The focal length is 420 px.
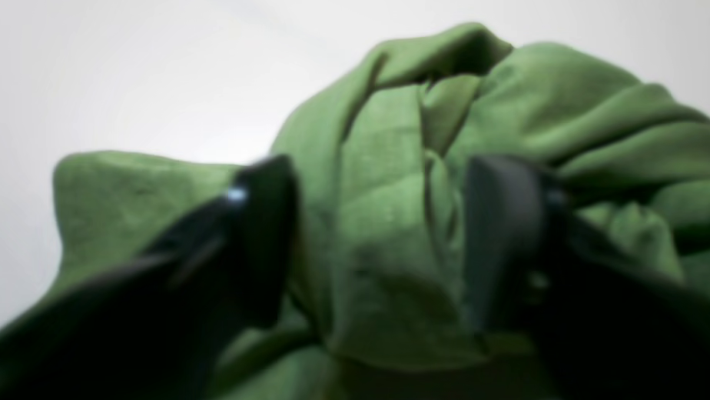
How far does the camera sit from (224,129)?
0.655ft

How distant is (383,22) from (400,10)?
0.049 feet

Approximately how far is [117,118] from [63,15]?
0.265ft

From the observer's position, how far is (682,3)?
249 millimetres

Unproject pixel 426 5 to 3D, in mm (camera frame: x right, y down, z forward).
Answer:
(42, -113, 243)

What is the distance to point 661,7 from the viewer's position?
0.811ft

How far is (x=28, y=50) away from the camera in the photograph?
22.1cm

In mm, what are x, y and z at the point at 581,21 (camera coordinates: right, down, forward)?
(134, -105, 239)

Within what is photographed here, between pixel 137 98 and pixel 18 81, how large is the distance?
5.9cm

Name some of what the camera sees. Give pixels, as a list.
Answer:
- t-shirt [384,148]

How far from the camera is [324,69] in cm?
21.8

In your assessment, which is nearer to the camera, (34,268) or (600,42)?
(34,268)

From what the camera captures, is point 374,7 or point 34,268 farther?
point 374,7

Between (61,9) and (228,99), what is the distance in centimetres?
11.3

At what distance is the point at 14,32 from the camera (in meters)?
0.226

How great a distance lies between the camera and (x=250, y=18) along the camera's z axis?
23.6 centimetres

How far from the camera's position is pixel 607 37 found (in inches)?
9.19

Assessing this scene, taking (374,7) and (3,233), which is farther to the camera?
(374,7)
